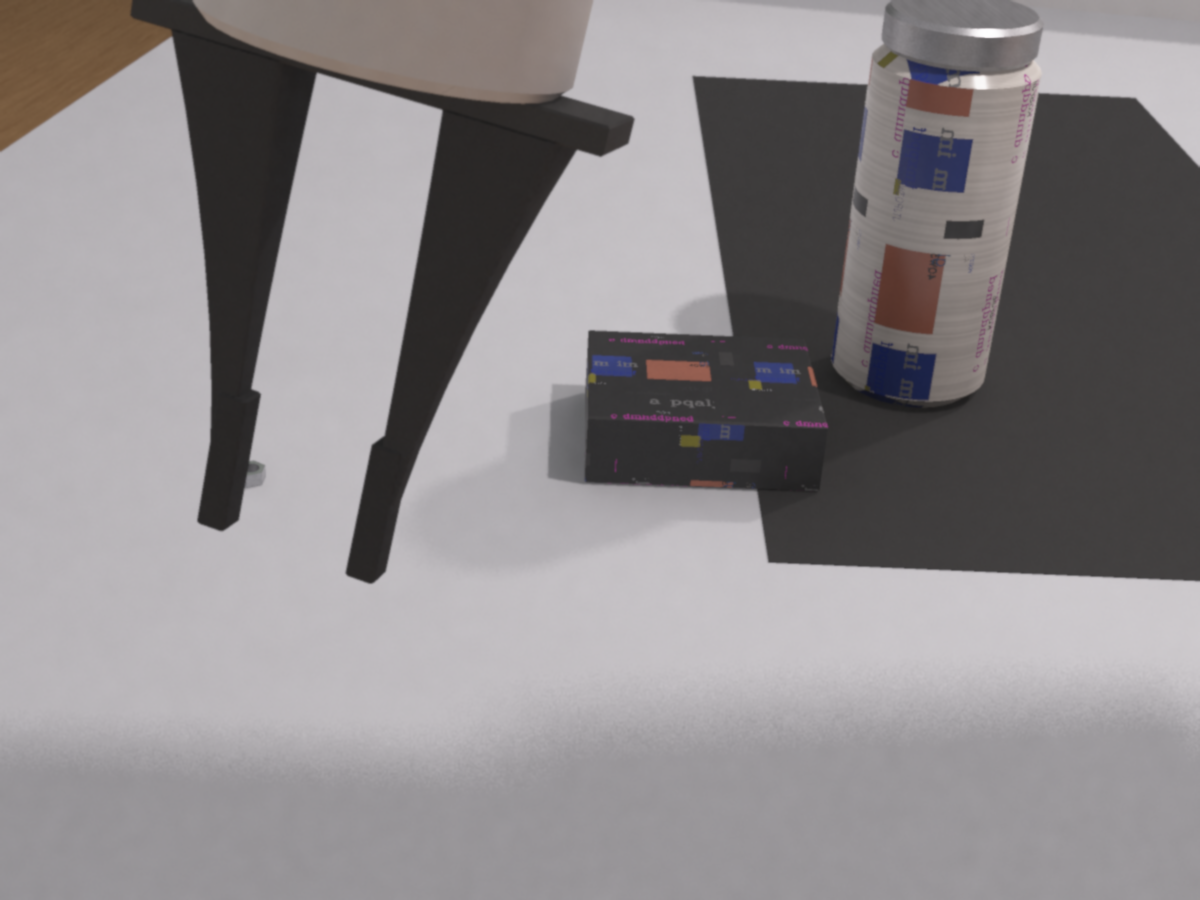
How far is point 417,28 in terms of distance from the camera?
28.0 cm

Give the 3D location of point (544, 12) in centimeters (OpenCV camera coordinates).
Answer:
(-1.0, -7.9, 29.1)

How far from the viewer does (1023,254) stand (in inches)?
31.25

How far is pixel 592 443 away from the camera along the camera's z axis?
0.576 meters

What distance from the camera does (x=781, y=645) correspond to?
50.5 cm

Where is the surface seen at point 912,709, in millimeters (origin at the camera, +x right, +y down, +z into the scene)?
(93, 77, 481)

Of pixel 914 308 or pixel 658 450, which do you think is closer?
pixel 658 450

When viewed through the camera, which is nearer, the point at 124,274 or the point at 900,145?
the point at 900,145

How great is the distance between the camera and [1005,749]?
46.7 centimetres

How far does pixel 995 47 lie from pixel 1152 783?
26.4 cm

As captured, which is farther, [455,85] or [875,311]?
[875,311]

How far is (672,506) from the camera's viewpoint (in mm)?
574

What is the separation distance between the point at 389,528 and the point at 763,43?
824mm

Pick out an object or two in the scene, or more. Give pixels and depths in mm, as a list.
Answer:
- jar (935, 197): 598 mm

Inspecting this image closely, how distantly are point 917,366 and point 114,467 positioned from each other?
0.305 m

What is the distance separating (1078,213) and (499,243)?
60.3cm

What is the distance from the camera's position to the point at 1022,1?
48.23 inches

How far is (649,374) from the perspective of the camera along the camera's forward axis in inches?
23.67
